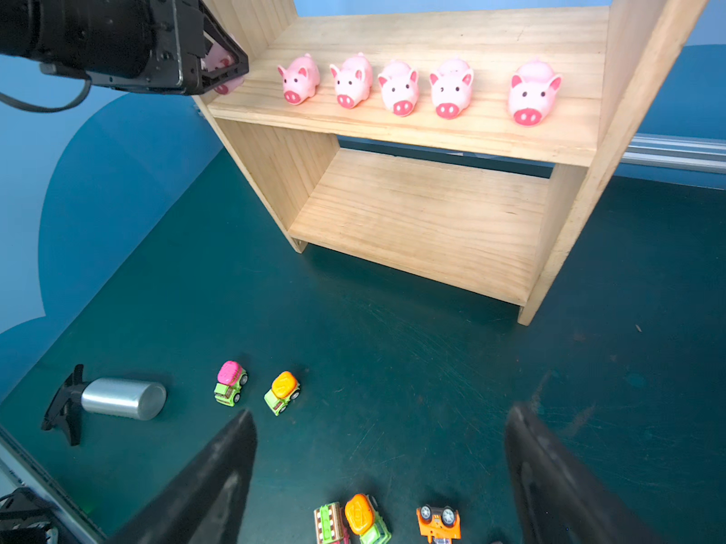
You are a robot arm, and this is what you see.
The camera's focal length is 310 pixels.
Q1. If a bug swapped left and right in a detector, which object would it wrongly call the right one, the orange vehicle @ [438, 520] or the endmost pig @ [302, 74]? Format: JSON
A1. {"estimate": "the endmost pig"}

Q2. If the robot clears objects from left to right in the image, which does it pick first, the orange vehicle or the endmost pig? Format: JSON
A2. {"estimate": "the endmost pig"}

